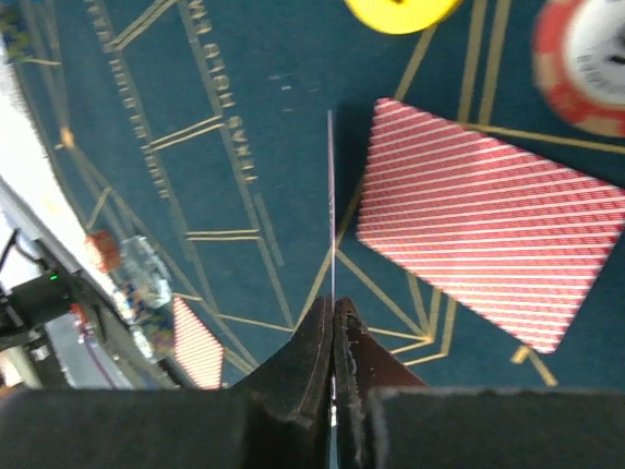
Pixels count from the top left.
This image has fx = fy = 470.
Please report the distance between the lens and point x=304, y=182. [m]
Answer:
0.218 m.
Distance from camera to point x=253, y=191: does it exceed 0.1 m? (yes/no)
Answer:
Yes.
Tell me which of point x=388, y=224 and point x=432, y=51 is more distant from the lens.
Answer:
Point x=388, y=224.
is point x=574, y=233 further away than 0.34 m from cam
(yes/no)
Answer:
No.
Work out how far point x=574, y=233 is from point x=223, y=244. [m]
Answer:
0.209 m.
